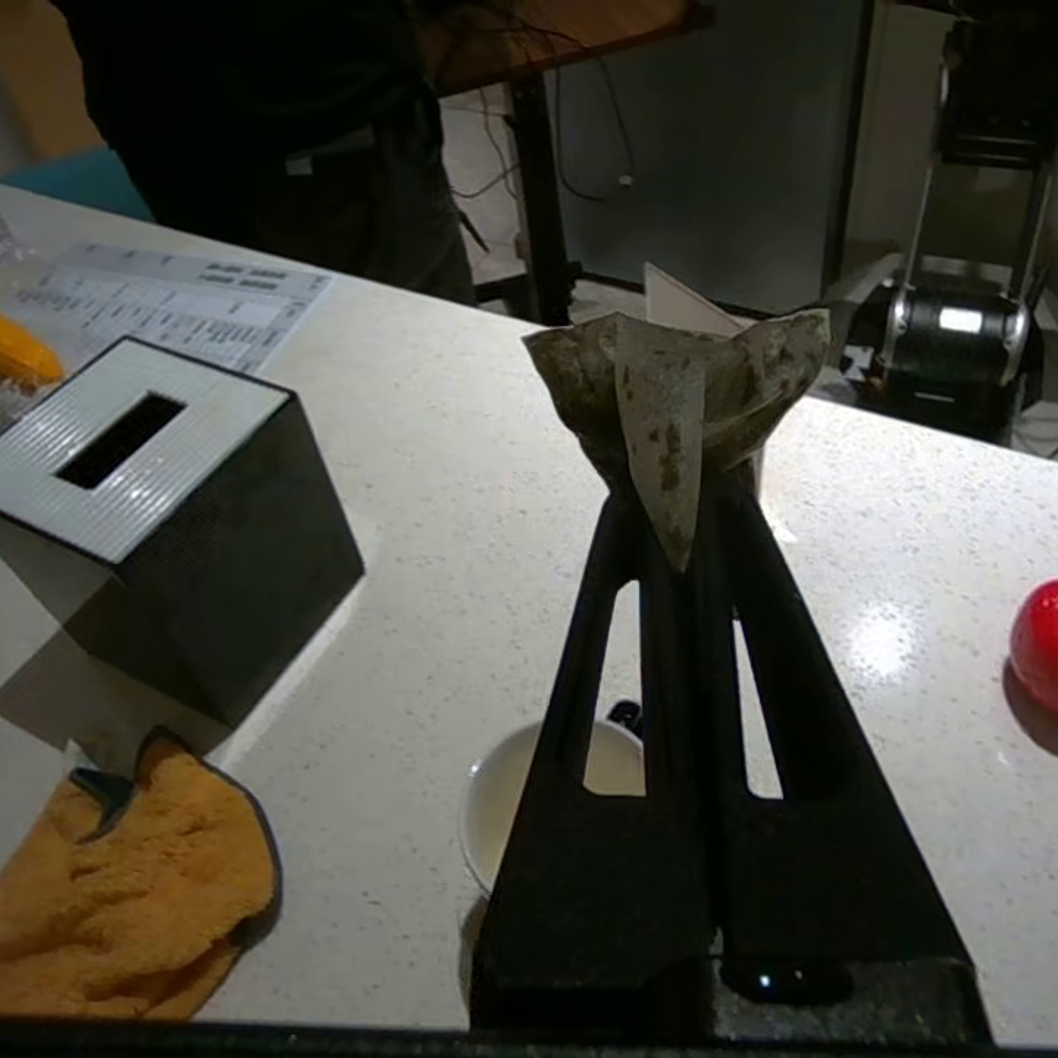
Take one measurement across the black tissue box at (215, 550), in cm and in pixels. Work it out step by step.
Physical span ≈ 19.8 cm
Opposite edges: (64, 382), (301, 647)
Span in pixels = √((301 − 64)² + (647 − 382)²) = 356 px
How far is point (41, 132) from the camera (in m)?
2.19
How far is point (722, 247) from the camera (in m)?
1.94
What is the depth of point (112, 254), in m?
0.90
